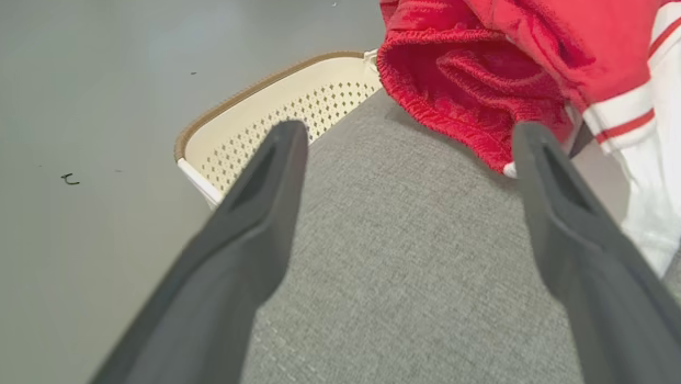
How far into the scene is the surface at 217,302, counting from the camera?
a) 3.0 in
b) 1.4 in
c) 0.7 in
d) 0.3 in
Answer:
a
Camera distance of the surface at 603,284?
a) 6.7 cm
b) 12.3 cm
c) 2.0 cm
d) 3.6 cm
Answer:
a
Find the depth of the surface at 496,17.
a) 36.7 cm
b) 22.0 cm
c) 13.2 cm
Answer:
b
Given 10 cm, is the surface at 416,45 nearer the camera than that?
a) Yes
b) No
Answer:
b
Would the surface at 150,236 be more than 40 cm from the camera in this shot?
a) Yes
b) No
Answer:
a
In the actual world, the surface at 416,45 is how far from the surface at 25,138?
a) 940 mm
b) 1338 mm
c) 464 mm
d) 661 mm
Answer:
a
